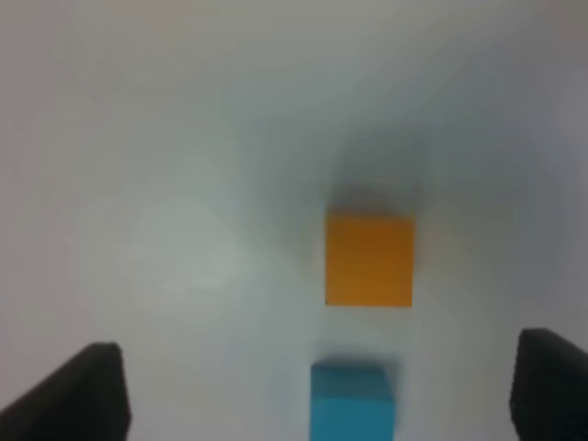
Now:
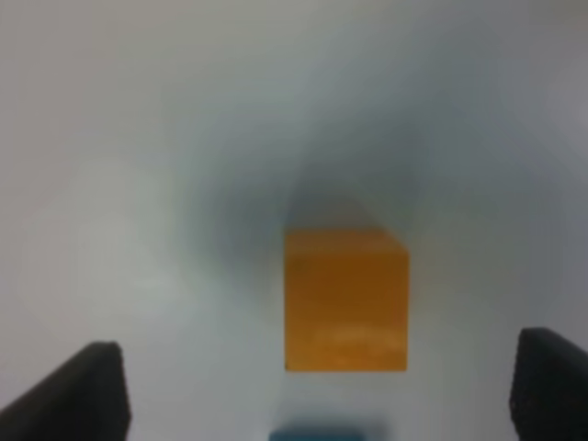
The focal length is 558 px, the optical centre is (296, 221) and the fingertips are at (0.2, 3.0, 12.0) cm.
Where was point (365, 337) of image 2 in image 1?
[382, 281]
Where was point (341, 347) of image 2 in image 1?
[365, 288]
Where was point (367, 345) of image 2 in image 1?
[384, 288]
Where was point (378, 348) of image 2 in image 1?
[392, 289]
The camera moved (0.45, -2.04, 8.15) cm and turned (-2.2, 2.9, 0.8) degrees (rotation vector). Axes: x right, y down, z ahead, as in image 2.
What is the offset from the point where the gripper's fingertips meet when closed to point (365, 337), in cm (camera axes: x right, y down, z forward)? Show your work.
Same point in image 1: (382, 281)
Lens distortion: small
Corrected for the turn = (382, 281) rotated by (2.2, -2.9, -0.8) degrees = (354, 258)
Parallax in y = 258 - 337 = -79 px
Pixels from centre = 258 - 221 = 37 px
Depth = (focal length * move down - pixels from centre * move ahead) / parallax = (558 * (-2.04) - 37 * 8.15) / (-79) = (-1138.32 - 301.55) / (-79) = -1439.87 / (-79) = 18.2 cm
Right of the camera = (x - centre x) * depth / focal length = (365 - 296) * 18.2 / 558 = 2.3 cm
Down from the camera = (y - centre y) * depth / focal length = (337 - 221) * 18.2 / 558 = 3.8 cm
From the fingertips = (right, down, depth) - fingertips = (2.3, 3.8, 18.2) - (0.2, 3.0, 12.0) = (2.1, 0.8, 6.2) cm
Between the fingers? no
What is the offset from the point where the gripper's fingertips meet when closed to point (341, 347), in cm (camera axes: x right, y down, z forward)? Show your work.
Same point in image 1: (365, 288)
Lens distortion: small
Corrected for the turn = (365, 288) rotated by (2.2, -2.9, -0.8) degrees = (337, 265)
Parallax in y = 265 - 347 = -82 px
Pixels from centre = 265 - 221 = 44 px
Depth = (focal length * move down - pixels from centre * move ahead) / parallax = (558 * (-2.04) - 44 * 8.15) / (-82) = (-1138.32 - 358.6) / (-82) = -1496.92 / (-82) = 18.3 cm
Right of the camera = (x - centre x) * depth / focal length = (341 - 296) * 18.3 / 558 = 1.5 cm
Down from the camera = (y - centre y) * depth / focal length = (347 - 221) * 18.3 / 558 = 4.1 cm
From the fingertips = (right, down, depth) - fingertips = (1.5, 4.1, 18.3) - (0.2, 3.0, 12.0) = (1.3, 1.1, 6.3) cm
Between the fingers? no
